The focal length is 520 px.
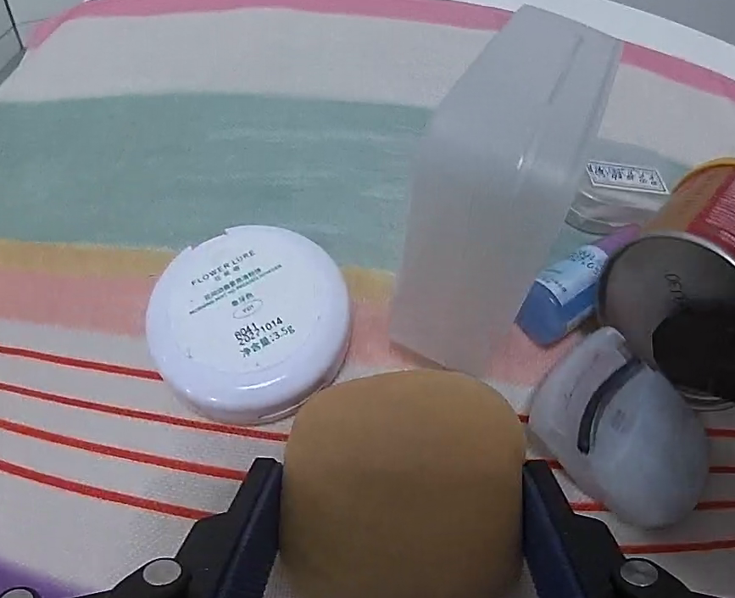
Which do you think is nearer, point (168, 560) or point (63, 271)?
point (168, 560)

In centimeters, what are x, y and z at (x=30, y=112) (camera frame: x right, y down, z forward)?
(-16.5, -9.4, 20.3)

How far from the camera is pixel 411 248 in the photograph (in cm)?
10.6

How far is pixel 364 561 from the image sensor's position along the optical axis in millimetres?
102

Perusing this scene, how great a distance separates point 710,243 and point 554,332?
0.173 ft

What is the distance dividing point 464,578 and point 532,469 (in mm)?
29

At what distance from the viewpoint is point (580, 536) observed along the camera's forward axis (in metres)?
0.08

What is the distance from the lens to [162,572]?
0.240 ft

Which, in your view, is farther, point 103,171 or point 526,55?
point 103,171

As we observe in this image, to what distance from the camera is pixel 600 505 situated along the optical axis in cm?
12.3

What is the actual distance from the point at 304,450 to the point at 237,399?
0.02 meters

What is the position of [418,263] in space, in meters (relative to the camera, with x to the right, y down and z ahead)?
(0.011, -0.008, 0.109)

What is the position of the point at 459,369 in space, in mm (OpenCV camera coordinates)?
(25, 19, 140)

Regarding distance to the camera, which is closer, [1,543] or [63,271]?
[1,543]

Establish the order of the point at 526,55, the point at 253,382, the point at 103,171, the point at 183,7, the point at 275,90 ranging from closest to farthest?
the point at 526,55 < the point at 253,382 < the point at 103,171 < the point at 275,90 < the point at 183,7

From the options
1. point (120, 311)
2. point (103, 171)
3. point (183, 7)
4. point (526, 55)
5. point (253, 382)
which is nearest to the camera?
point (526, 55)

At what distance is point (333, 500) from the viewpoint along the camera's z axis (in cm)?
10.7

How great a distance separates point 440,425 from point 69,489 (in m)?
0.10

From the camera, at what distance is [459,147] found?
84 millimetres

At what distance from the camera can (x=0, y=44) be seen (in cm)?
99.6

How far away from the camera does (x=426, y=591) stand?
0.330ft

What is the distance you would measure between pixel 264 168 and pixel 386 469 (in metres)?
0.12

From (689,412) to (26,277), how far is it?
0.704ft
